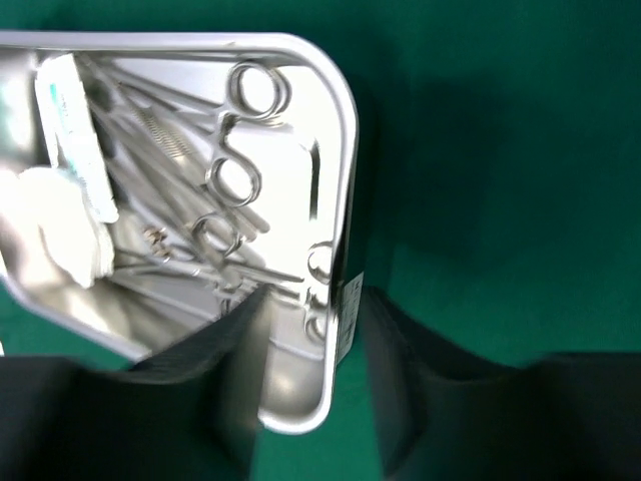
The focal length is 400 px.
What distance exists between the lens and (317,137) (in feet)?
0.54

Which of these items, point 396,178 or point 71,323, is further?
point 71,323

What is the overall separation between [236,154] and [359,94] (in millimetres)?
65

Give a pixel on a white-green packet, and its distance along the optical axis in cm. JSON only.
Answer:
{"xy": [70, 120], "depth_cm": 22.4}

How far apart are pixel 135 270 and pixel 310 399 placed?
0.472 feet

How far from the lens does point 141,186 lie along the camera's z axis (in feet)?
0.73

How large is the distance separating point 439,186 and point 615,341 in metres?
0.08

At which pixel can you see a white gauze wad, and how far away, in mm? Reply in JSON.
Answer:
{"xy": [60, 230], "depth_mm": 251}

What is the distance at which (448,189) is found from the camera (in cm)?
14.8

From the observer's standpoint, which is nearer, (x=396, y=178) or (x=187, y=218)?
(x=396, y=178)

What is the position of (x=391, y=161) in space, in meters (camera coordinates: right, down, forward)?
(0.028, -0.030, 0.154)

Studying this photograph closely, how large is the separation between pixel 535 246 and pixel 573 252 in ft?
0.04

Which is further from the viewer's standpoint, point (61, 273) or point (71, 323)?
point (61, 273)

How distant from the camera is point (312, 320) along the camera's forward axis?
0.19 metres

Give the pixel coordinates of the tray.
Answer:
[341, 120]

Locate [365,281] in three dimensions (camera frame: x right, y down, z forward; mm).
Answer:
(21, 19, 177)

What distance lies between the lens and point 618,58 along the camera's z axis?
0.12 m

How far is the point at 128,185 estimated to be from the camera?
226 mm

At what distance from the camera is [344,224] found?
5.16 inches

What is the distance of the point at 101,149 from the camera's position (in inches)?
8.89
